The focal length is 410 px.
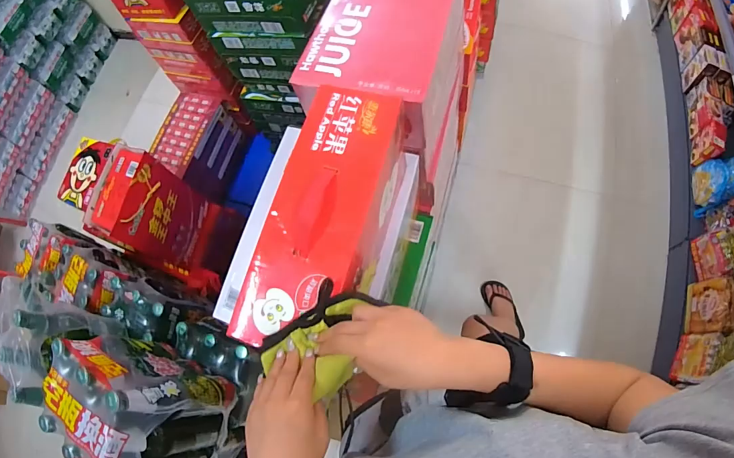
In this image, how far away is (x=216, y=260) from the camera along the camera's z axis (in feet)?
4.360

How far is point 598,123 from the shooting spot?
1.565 m

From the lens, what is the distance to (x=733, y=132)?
4.162ft

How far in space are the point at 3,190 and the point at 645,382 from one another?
3286mm

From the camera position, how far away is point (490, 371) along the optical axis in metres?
0.350

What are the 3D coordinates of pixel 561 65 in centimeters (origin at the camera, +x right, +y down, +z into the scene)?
(97.3, -79.0, 177.9)

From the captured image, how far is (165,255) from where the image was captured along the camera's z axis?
1.163m

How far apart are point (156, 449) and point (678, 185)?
182.9 cm

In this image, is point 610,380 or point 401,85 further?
point 401,85

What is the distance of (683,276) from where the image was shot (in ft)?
3.792

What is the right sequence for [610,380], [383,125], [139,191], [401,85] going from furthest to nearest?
[139,191] → [401,85] → [383,125] → [610,380]

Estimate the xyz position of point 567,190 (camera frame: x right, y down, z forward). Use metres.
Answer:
(0.794, -0.133, 1.504)

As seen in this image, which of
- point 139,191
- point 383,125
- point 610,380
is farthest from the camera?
point 139,191

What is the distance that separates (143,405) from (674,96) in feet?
6.800

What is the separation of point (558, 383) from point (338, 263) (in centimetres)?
26.6

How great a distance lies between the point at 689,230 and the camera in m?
1.192

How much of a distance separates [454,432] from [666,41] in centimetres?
208.3

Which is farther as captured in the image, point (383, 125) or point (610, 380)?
point (383, 125)

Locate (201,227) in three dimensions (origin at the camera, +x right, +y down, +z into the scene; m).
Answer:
(-0.542, 0.007, 1.280)

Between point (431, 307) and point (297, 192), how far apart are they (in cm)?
104.4

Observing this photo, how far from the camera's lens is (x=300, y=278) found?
1.507 feet

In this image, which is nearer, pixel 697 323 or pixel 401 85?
pixel 401 85

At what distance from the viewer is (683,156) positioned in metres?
1.295
